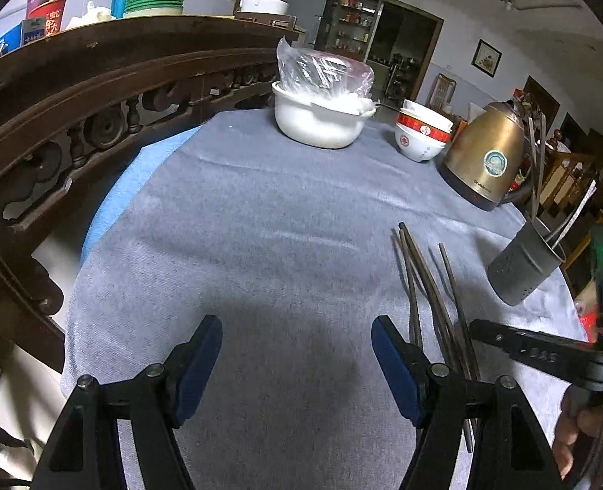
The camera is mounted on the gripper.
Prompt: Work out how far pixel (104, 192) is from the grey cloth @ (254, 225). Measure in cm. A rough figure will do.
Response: The distance is about 22 centimetres.

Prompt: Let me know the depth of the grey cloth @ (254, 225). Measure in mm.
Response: It's roughly 245 millimetres from the lens.

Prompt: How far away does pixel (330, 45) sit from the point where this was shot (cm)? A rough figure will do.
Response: Roughly 294 centimetres from the viewpoint.

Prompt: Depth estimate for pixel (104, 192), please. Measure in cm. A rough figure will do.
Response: Pixel (104, 192) sits about 25 centimetres away.

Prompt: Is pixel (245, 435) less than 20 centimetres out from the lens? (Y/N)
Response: Y

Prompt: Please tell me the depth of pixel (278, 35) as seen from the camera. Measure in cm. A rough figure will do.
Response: Close to 54 centimetres.

